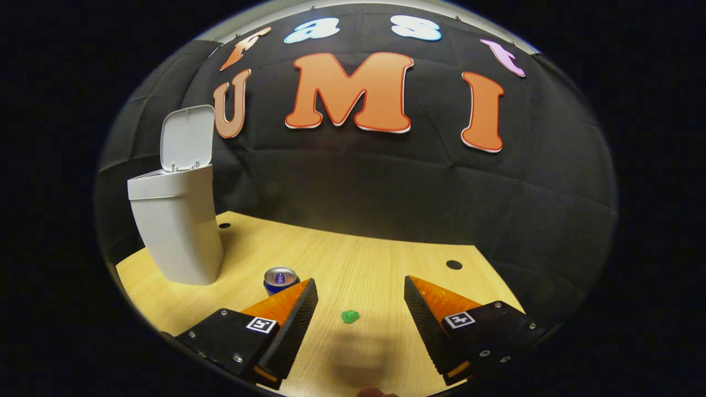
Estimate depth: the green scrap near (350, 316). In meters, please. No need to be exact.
0.24

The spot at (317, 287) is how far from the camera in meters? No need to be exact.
0.31

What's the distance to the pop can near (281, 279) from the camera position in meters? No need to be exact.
0.20

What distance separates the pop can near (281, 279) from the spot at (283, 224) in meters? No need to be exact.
0.40

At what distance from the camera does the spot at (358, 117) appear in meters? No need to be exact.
0.40

